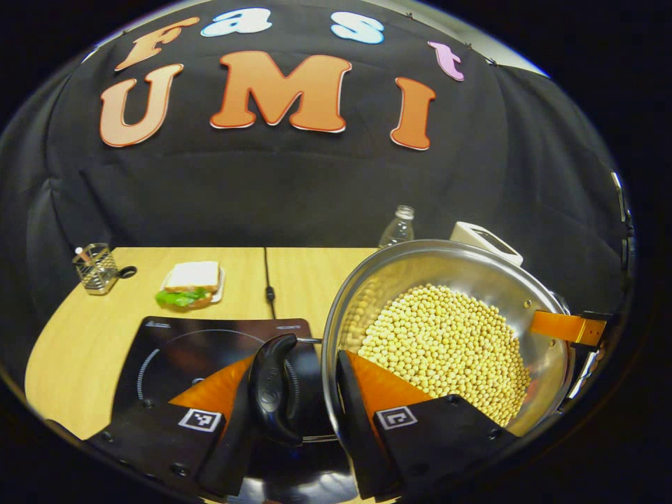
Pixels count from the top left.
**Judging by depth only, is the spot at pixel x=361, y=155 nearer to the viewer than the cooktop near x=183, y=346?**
No.

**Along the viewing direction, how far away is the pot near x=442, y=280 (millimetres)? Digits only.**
232

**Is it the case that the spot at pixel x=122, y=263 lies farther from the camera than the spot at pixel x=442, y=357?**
Yes.

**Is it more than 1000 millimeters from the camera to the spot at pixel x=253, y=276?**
No.

